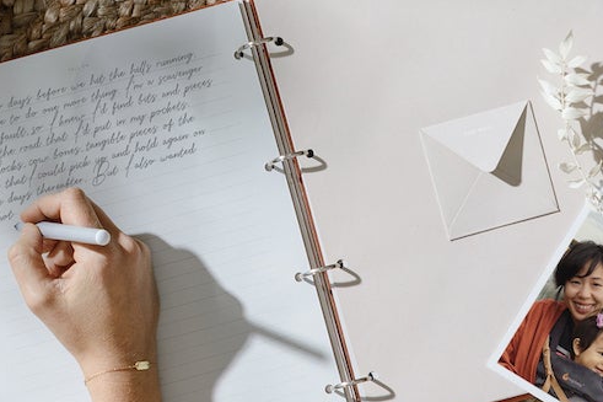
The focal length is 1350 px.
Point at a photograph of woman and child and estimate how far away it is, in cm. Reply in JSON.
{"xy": [601, 314], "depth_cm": 82.0}
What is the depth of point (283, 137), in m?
0.824
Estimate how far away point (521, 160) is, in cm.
82.2
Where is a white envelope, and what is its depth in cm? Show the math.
Pixel: (489, 169)
Edges: (432, 124), (544, 215)
Apparent span = √((544 − 432)² + (215 − 124)²) = 144 px
True span ≈ 8.7 cm
Depth = focal length × true span / apparent span = 1350 × 8.7 / 144 = 81.6 cm
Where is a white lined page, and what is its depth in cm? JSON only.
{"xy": [186, 225], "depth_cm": 82.4}
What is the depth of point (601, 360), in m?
0.818
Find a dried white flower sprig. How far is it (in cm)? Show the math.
Pixel: (571, 110)
Edges: (561, 42), (585, 183)
Apparent span = √((585 − 561)² + (183 − 42)²) = 143 px
True span ≈ 8.7 cm
Depth = focal length × true span / apparent span = 1350 × 8.7 / 143 = 82.1 cm
